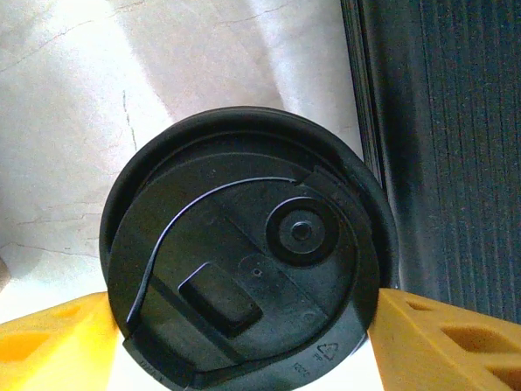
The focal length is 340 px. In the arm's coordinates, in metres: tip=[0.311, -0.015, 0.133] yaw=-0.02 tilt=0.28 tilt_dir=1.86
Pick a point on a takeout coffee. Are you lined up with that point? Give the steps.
Takeout coffee: at (250, 242)
Spot straight below the gripper: (242, 311)
Gap right in the picture ~ 0.003 m
Gap up in the picture ~ 0.022 m
Picture right, in the arm's axes = (cos(yaw), sin(yaw)) = (cos(-0.02), sin(-0.02)) = (1.000, -0.020)
Picture up, in the arm's axes = (-sin(yaw), cos(yaw)) = (0.020, 1.000)
Move = gap right * picture right + gap up * picture up = 0.003 * (1.000, -0.020) + 0.022 * (0.020, 1.000) = (0.003, 0.022) m
New position = tip + move = (0.311, -0.015) + (0.003, 0.022) = (0.314, 0.007) m
Distance to move = sqrt(0.003**2 + 0.022**2) = 0.022 m
Lined up (within 0.02 m)? 0.022 >= 0.02, so no
